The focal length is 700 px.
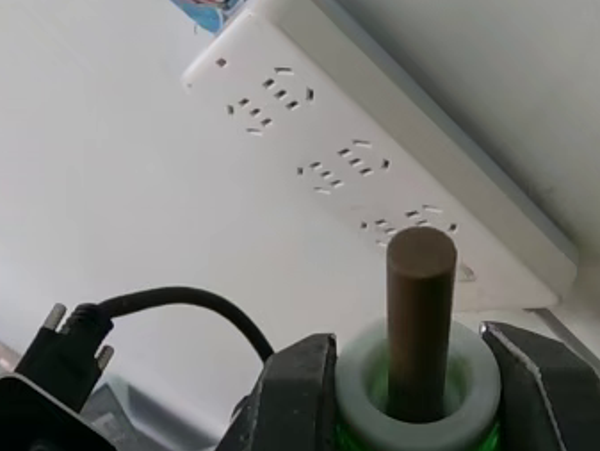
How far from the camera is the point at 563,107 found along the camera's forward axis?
9.78 inches

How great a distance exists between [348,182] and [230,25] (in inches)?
3.25

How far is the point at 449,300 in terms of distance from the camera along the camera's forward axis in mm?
76

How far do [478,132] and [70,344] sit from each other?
0.179 metres

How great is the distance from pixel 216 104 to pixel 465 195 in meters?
0.111

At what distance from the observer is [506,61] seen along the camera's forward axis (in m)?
0.246

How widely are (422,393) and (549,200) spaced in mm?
230

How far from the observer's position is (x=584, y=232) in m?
0.296

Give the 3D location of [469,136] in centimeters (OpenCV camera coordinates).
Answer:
(6.9, -3.6, 28.3)

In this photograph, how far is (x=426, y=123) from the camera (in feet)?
0.878

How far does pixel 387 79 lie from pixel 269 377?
0.644 feet

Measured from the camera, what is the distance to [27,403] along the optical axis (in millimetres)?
157

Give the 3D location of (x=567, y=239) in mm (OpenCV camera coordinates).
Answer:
(119, 6, 301)

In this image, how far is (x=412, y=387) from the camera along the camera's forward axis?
3.25 inches

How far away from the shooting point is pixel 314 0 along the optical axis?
25.2 cm

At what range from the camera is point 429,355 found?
0.079 metres

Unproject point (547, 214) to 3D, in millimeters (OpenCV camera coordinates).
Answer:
(108, -5, 298)

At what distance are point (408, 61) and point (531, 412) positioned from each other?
0.701ft
